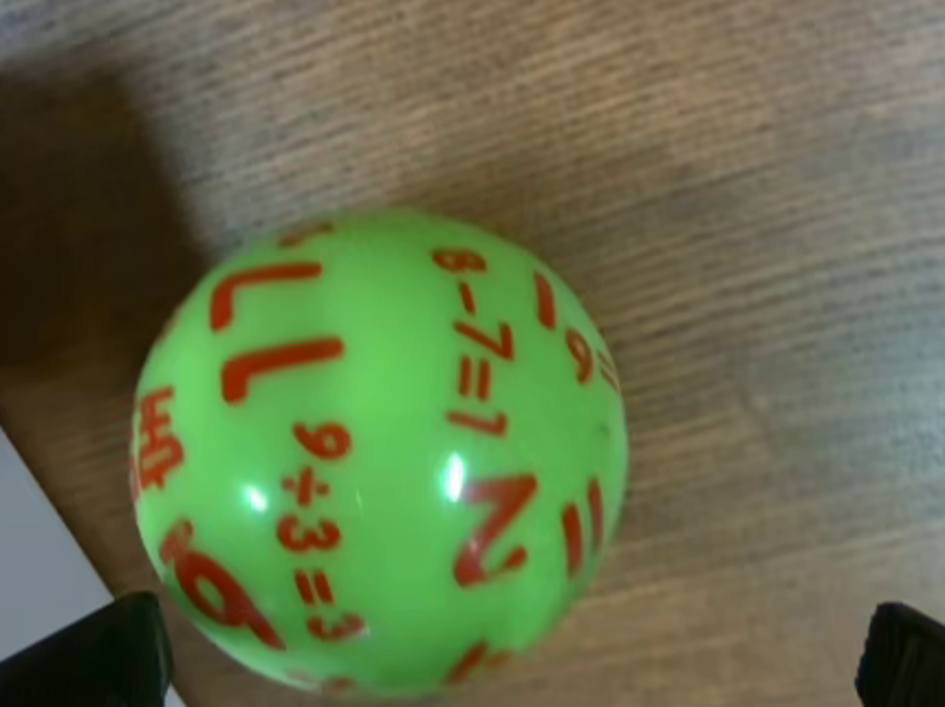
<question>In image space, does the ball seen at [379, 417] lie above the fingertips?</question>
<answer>Yes.</answer>
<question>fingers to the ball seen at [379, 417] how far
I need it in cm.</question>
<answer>I estimate 4.0 cm.</answer>
